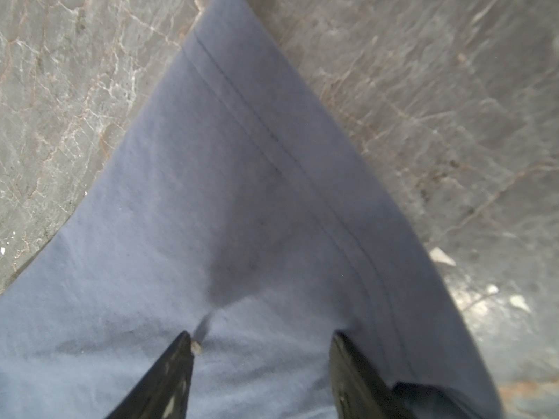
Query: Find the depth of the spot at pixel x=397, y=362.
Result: ~0.091 metres.
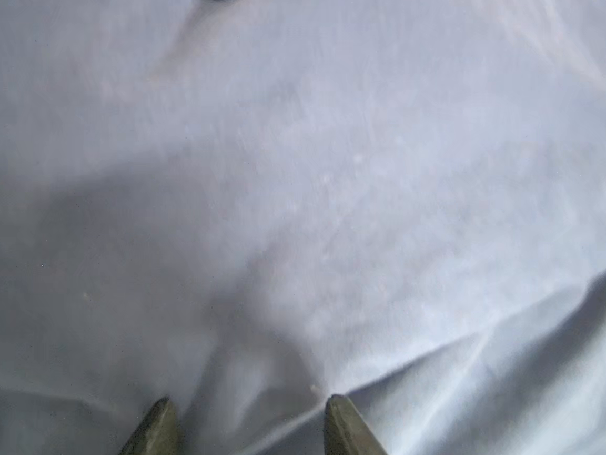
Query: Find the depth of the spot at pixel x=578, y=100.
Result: ~0.146 metres.
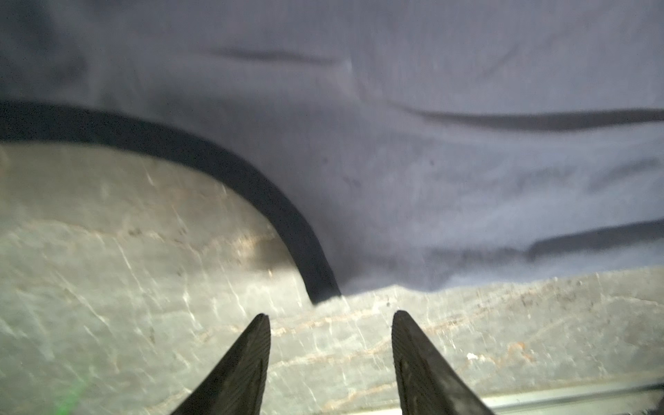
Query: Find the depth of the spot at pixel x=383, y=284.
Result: ~0.143 metres.
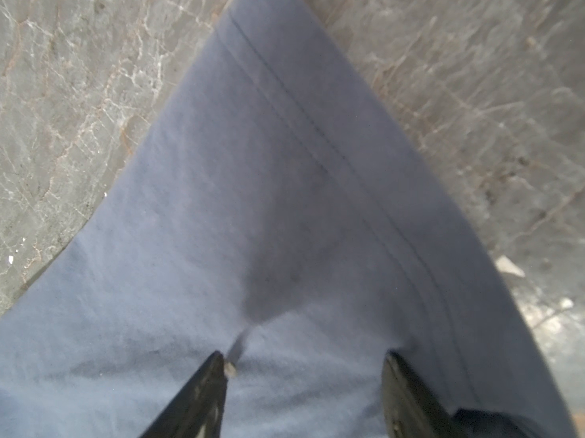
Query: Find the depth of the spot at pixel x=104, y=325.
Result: ~0.156 metres.
